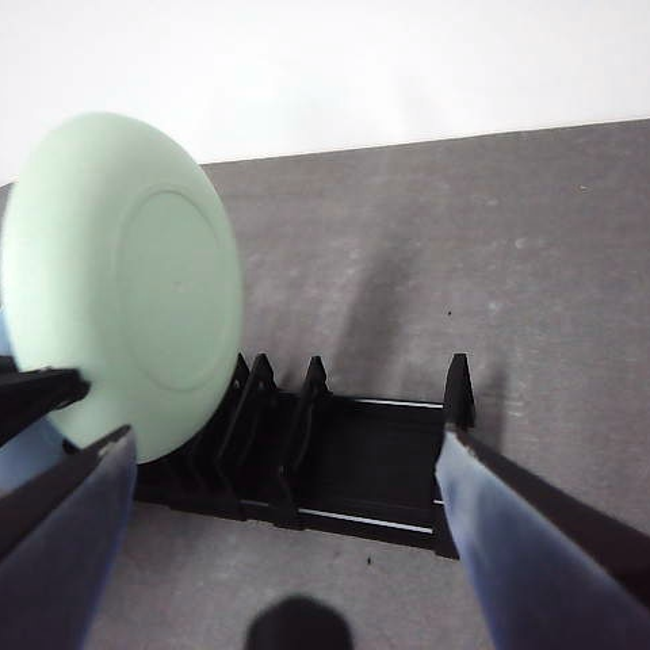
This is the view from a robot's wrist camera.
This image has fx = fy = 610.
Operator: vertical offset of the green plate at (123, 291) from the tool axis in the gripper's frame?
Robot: down by 33 millimeters
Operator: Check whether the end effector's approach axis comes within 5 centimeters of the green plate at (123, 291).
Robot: no
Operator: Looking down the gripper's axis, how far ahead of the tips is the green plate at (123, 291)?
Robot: 204 millimeters
